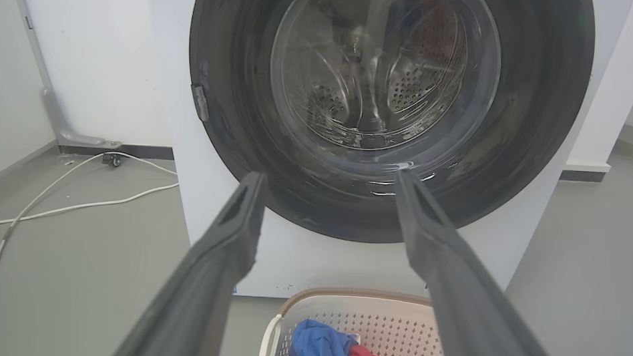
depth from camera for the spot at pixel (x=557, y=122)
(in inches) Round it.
16 in
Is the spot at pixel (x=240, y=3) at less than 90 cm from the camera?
yes
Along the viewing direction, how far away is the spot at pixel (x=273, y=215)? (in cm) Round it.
57 cm
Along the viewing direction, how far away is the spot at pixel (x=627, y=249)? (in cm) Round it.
85 cm
